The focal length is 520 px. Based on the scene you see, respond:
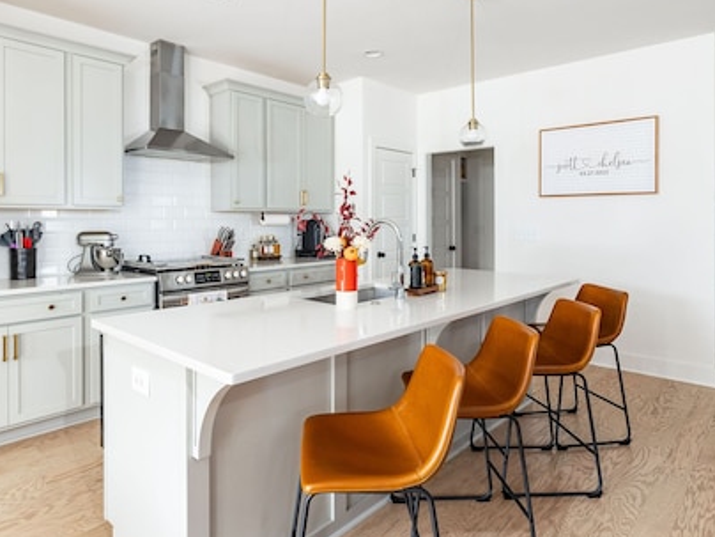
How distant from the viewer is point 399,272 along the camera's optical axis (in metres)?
2.56

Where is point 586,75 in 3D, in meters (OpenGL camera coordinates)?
(1.99, 1.69, -4.51)

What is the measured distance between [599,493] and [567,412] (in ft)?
3.57

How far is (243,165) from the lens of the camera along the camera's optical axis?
4.34 meters

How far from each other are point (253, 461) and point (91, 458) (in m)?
1.50

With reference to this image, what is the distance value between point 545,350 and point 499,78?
319cm

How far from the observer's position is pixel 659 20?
3.61 metres

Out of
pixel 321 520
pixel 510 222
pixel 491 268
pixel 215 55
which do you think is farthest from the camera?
pixel 491 268

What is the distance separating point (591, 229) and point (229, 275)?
124 inches

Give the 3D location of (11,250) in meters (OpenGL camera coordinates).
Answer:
(-2.20, 0.11, -3.16)

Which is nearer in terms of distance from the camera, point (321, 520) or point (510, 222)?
point (321, 520)

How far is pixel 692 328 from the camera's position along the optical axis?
4.22 metres

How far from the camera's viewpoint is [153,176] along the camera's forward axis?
157 inches

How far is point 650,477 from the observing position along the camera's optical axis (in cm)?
273

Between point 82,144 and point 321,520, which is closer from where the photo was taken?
point 321,520

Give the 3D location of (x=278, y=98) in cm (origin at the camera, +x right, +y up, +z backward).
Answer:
(-72, 155, -456)

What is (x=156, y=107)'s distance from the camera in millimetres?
3811

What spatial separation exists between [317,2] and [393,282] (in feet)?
6.28

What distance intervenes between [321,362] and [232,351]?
550 mm

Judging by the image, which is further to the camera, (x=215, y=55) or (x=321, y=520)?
(x=215, y=55)

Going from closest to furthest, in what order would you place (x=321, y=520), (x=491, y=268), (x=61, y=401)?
(x=321, y=520) < (x=61, y=401) < (x=491, y=268)

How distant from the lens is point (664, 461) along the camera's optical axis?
2.90m

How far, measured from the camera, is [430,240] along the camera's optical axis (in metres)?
5.99
